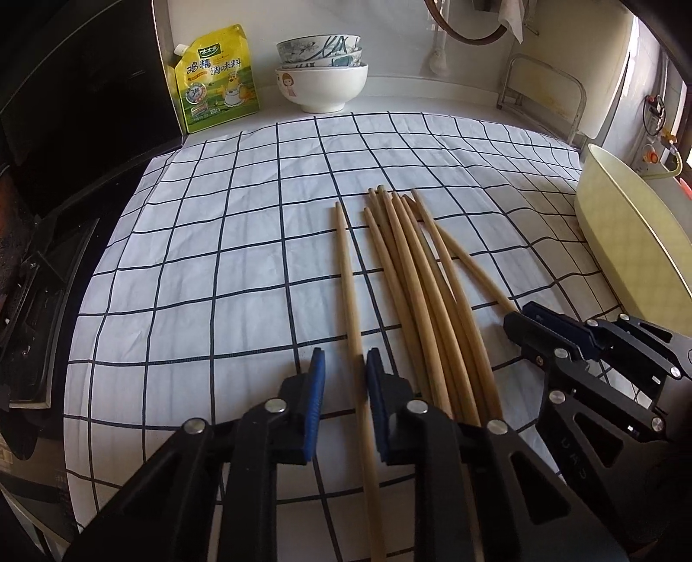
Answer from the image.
| the point at (350, 324) distance to camera | 141 mm |
| the point at (128, 197) / the point at (360, 65) distance | 361 mm |
| measured depth of the point at (475, 329) | 132 mm |
| camera range to the point at (341, 157) | 242 mm |
| the point at (128, 197) camera distance | 233 mm |
| the point at (544, 287) depth from viewpoint | 155 mm |
| the point at (360, 65) compared to the point at (232, 202), nearer | the point at (232, 202) |
